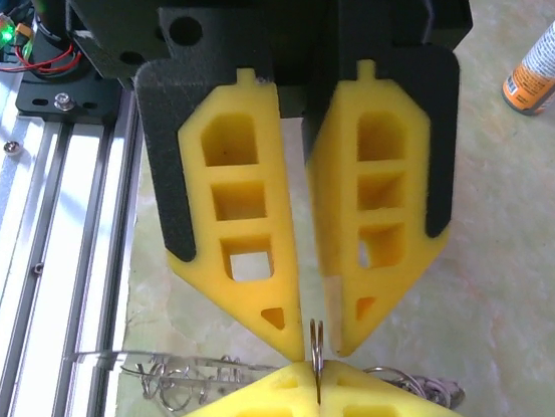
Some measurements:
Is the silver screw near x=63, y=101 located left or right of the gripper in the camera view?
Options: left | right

left

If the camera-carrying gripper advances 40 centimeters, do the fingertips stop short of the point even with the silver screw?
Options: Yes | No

No

